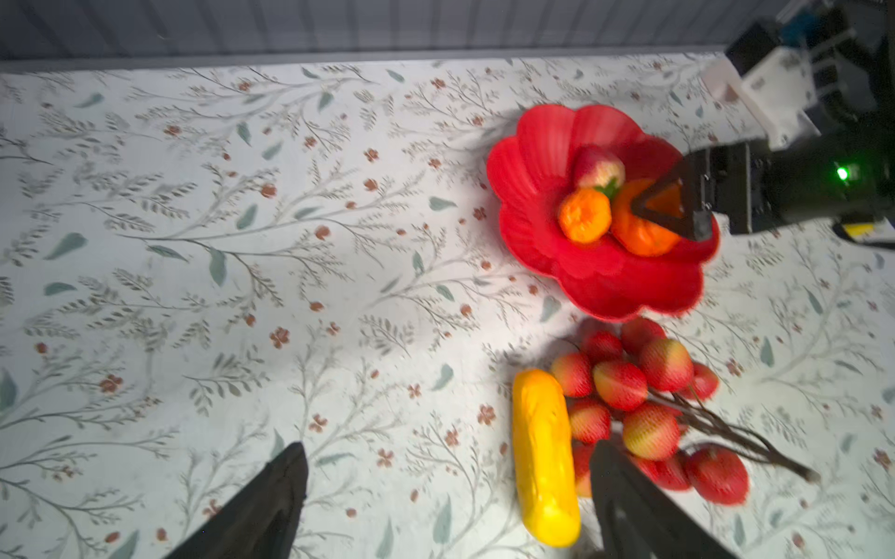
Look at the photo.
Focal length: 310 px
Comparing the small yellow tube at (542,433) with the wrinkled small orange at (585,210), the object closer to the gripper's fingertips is the small yellow tube.
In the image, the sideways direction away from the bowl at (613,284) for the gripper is left.
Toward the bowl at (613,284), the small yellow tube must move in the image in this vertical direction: up.
